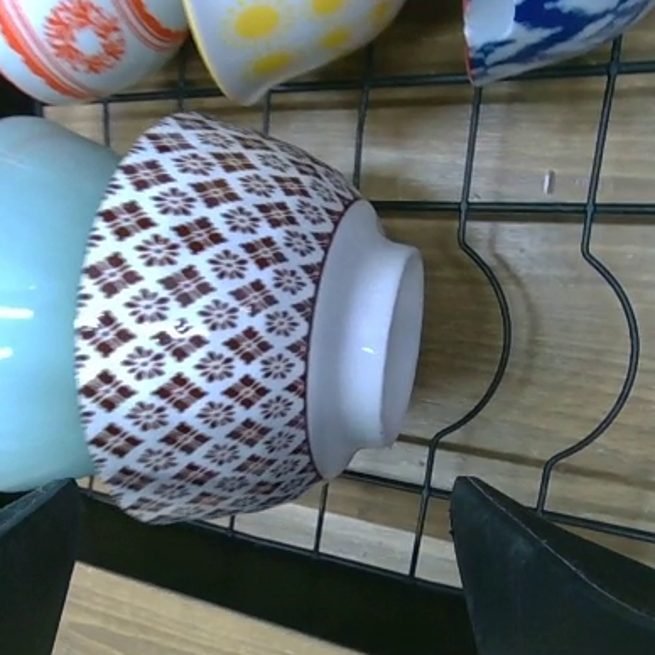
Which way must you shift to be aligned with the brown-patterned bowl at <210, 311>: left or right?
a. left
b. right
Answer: a
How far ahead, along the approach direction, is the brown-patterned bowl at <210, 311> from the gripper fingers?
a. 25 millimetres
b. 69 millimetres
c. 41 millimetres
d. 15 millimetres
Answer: a
